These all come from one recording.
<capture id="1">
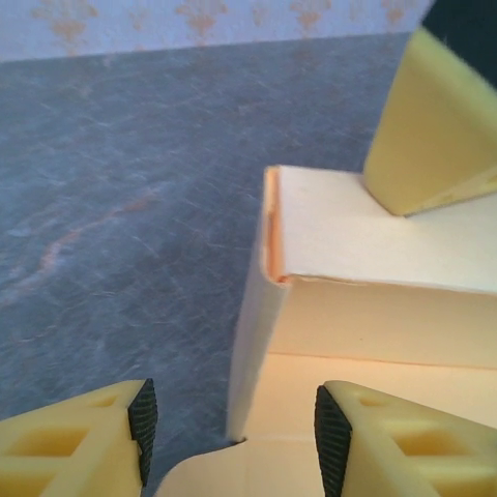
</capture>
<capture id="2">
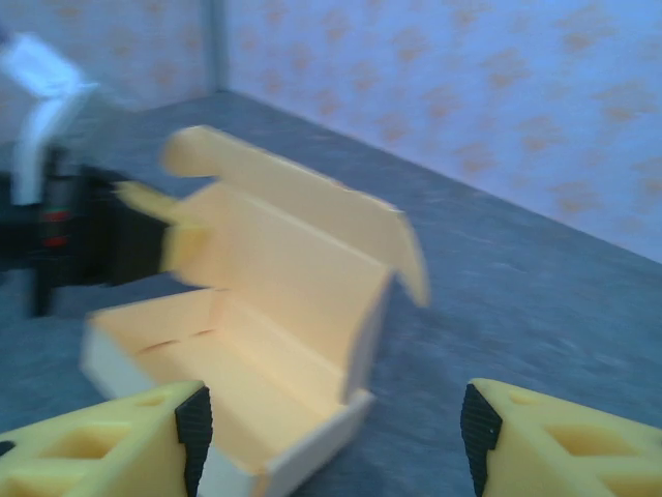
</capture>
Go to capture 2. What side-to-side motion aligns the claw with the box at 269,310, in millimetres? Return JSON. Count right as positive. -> {"right_mm": -49}
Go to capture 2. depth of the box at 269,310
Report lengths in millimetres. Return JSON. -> {"value_mm": 297}
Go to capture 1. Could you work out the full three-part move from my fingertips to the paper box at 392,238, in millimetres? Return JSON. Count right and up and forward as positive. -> {"right_mm": 38, "up_mm": 31, "forward_mm": 22}
